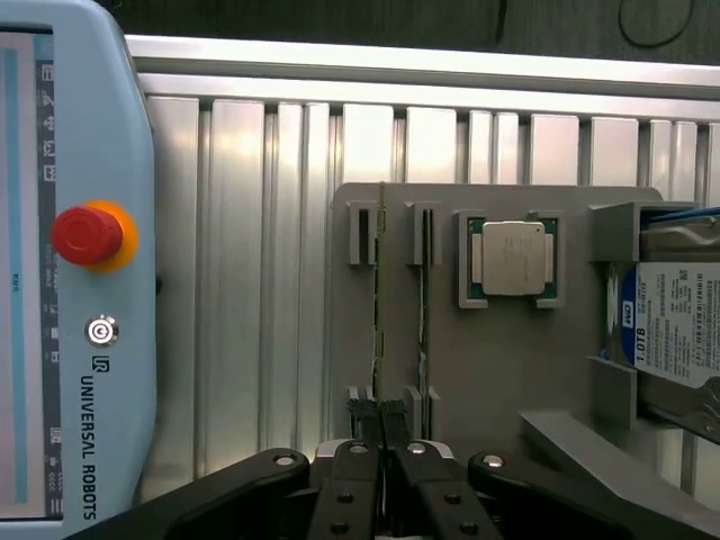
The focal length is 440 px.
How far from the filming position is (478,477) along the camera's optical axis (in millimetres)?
97

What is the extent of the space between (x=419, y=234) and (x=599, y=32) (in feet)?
4.153

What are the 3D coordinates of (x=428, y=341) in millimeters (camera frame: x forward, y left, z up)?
(254, -39, -38)

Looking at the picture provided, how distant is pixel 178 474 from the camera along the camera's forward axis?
10.71 inches

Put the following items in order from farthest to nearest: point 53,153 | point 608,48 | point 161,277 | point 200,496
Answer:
1. point 608,48
2. point 161,277
3. point 53,153
4. point 200,496

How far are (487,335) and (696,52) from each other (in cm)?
139.9

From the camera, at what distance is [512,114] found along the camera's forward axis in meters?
0.280

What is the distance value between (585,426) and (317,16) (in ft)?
3.793

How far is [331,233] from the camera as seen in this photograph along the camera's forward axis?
275 millimetres

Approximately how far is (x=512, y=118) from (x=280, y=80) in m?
0.147

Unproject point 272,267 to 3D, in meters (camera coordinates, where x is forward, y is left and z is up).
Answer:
(0.275, 0.053, 0.005)

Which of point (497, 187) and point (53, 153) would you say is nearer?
point (53, 153)

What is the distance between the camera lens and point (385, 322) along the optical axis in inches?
10.62

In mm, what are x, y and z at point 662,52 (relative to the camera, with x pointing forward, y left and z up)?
(1183, -818, 602)

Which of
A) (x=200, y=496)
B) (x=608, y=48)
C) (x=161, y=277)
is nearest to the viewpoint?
(x=200, y=496)

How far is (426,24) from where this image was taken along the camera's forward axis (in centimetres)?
112.9

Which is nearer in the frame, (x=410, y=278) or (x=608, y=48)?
(x=410, y=278)

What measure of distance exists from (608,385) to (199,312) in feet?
0.822

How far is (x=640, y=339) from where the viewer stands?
24.1 cm

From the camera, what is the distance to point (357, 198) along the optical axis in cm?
26.9

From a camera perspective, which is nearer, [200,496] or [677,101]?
[200,496]

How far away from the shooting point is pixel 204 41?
268 mm

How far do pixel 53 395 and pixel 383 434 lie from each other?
0.207 metres
